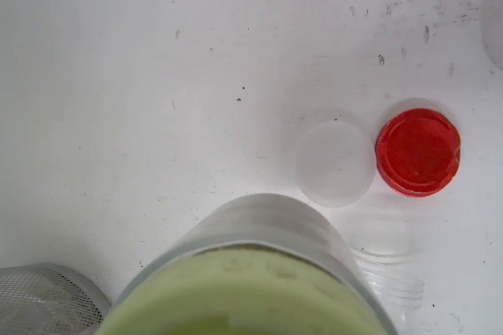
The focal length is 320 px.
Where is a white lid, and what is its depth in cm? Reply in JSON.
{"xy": [336, 163], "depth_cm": 27.1}
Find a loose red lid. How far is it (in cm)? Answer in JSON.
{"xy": [418, 152], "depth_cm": 25.3}
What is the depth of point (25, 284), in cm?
25.5
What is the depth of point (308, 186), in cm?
27.7
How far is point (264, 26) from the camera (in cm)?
29.5
